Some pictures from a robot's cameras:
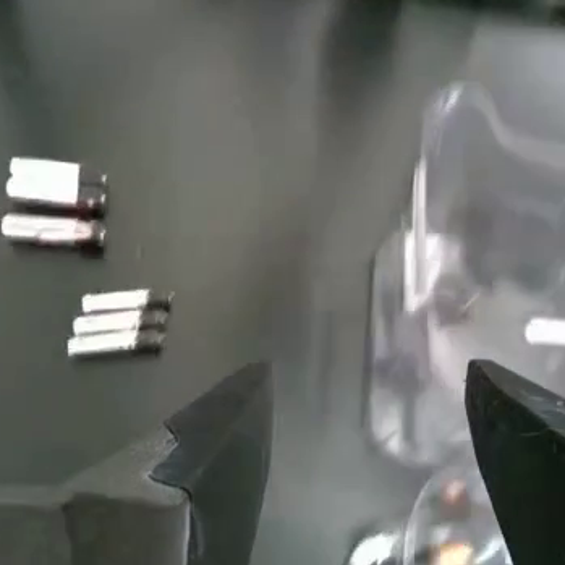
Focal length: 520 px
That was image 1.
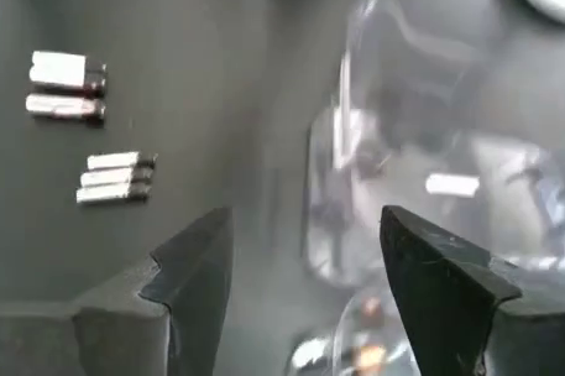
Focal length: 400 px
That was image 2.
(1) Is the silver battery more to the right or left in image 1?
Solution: Left
